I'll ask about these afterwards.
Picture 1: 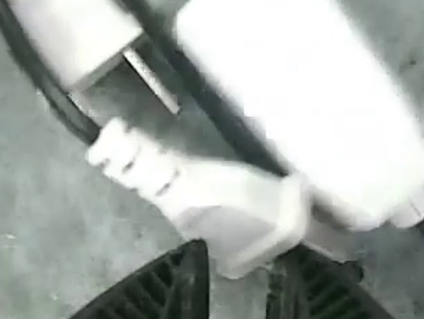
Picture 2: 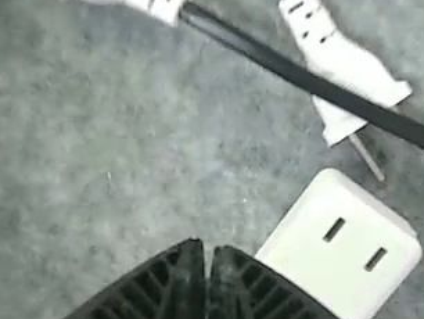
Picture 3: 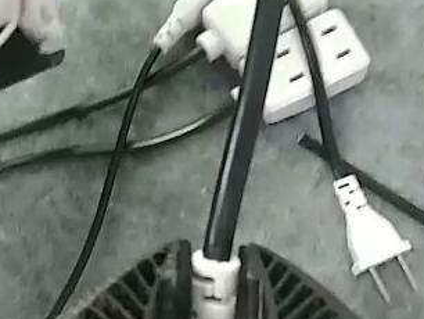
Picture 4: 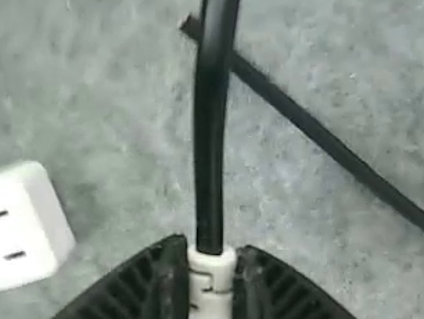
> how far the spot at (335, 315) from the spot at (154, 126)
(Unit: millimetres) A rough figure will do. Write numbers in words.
One hundred twenty-one millimetres.
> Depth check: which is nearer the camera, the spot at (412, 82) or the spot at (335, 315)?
The spot at (335, 315).
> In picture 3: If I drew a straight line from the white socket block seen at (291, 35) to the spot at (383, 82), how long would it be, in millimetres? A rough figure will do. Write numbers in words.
Fifty-four millimetres.
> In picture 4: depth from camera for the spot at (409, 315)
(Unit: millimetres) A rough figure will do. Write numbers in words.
Two hundred sixteen millimetres.
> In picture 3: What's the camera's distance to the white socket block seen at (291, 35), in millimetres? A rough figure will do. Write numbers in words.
Two hundred sixty-four millimetres.
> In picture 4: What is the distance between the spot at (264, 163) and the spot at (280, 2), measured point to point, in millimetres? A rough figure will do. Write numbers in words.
Fifty-two millimetres.
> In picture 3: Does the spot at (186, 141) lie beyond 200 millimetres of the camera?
Yes.
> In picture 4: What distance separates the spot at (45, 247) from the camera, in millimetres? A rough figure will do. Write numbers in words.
One hundred ninety-seven millimetres.
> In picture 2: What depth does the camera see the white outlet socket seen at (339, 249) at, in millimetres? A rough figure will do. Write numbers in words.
One hundred fifty-three millimetres.
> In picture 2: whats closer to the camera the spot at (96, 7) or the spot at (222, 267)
The spot at (222, 267).
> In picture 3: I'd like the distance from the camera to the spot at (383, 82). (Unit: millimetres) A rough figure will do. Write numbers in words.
Two hundred eighty-seven millimetres.
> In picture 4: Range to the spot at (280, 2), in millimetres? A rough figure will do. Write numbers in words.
One hundred ninety-seven millimetres.
